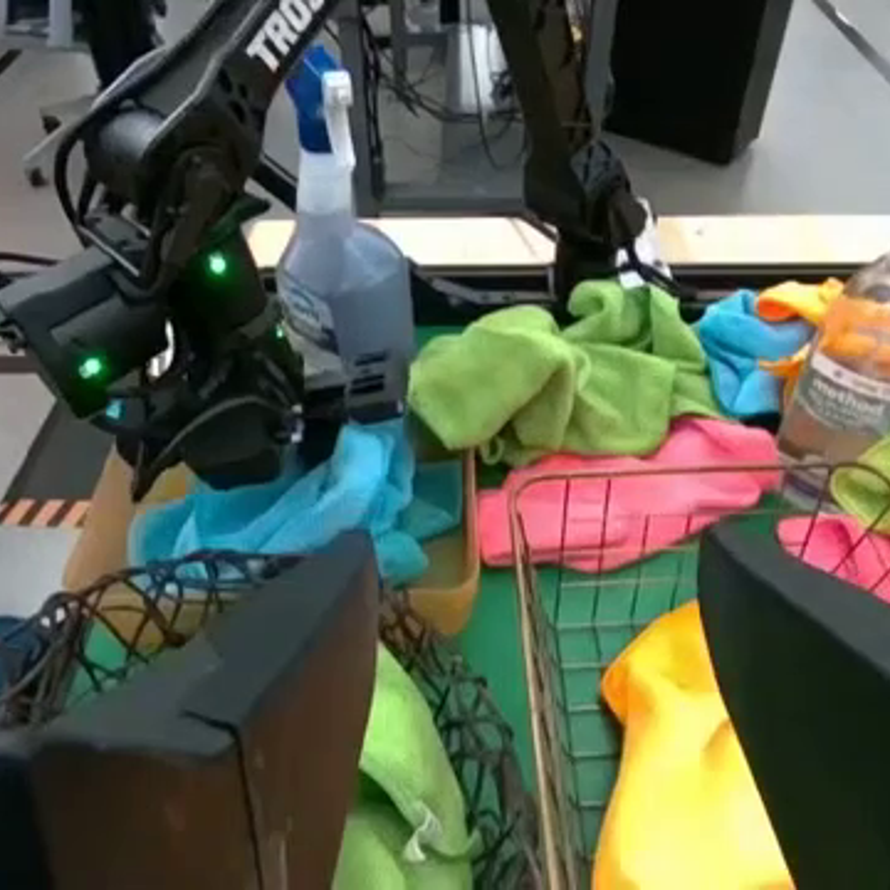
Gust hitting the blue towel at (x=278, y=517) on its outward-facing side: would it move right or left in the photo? right
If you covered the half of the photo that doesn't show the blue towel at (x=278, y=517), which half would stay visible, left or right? left
